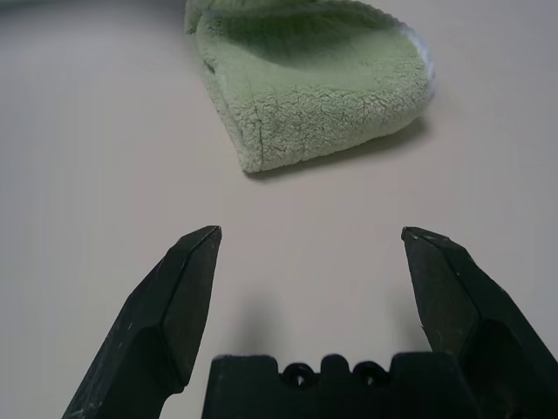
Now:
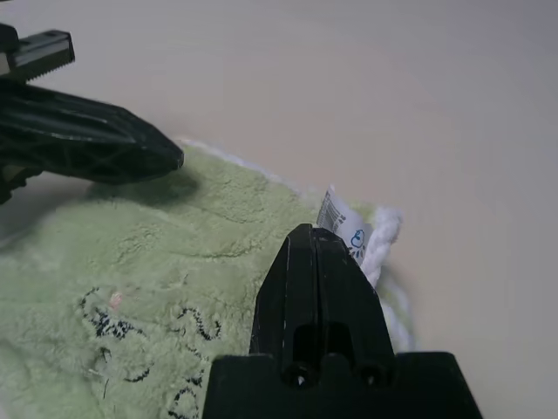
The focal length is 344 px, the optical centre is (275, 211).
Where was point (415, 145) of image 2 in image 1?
[475, 32]
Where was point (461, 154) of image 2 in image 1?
[510, 47]
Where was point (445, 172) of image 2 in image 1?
[487, 52]
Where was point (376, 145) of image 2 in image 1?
[443, 23]
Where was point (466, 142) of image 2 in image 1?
[522, 42]
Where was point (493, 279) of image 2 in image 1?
[476, 110]
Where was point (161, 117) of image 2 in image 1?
out of view
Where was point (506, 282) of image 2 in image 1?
[484, 114]
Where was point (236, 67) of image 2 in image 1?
out of view
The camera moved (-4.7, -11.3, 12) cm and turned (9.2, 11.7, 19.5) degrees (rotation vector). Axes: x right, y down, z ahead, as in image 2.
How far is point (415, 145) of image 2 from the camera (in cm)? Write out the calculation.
Match in image 1: (475, 32)
Lens distortion: small
Without the rotation = (475, 32) rotated by (-9.2, -11.7, -19.5) degrees = (330, 70)
Shift in x = 330 − 415 = -85 px
Pixels from centre = 330 − 275 = 55 px
Depth = (focal length × move right − pixels from centre × move ahead) ÷ shift = (344 × (-4.7) − 55 × 12) ÷ (-85) = (-1616.8 − 660) ÷ (-85) = -2276.8 ÷ (-85) = 26.8 cm
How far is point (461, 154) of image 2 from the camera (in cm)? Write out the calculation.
Match in image 1: (510, 47)
Lens distortion: small
Without the rotation = (510, 47) rotated by (-9.2, -11.7, -19.5) degrees = (361, 74)
Shift in x = 361 − 461 = -100 px
Pixels from centre = 361 − 275 = 86 px
Depth = (focal length × move right − pixels from centre × move ahead) ÷ shift = (344 × (-4.7) − 86 × 12) ÷ (-100) = (-1616.8 − 1032) ÷ (-100) = -2648.8 ÷ (-100) = 26.5 cm
